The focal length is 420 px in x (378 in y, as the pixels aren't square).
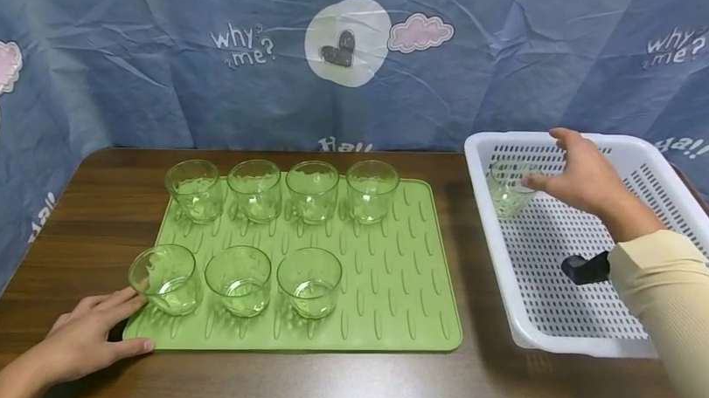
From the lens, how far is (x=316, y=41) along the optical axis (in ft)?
1.81

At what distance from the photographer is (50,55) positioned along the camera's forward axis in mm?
582

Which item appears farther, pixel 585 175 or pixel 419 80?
pixel 419 80

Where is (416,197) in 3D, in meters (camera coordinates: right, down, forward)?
(0.095, -0.001, 0.661)

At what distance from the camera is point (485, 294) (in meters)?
0.55

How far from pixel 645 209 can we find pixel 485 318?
220 mm

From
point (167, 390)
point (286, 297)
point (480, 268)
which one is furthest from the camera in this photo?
point (480, 268)

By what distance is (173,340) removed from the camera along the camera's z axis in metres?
0.48

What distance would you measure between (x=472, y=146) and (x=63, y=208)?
0.61 m

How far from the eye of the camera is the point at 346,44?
558 millimetres

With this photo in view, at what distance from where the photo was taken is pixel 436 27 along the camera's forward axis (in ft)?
1.95

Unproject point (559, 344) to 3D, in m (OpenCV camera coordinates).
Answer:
(0.193, 0.153, 0.405)

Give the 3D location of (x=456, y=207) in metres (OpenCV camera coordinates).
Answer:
(0.156, 0.015, 0.659)

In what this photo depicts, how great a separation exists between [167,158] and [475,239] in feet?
1.74

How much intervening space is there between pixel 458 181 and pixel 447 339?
30.2 centimetres

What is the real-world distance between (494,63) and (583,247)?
317mm

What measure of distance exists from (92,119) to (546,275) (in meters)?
0.71

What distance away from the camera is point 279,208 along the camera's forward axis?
62.2 centimetres

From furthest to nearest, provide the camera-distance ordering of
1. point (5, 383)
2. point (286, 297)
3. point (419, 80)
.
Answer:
point (419, 80), point (286, 297), point (5, 383)

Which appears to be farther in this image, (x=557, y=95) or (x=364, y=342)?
(x=557, y=95)

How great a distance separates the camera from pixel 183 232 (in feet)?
1.94

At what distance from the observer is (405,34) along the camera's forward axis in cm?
59.3

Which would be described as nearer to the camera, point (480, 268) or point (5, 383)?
point (5, 383)
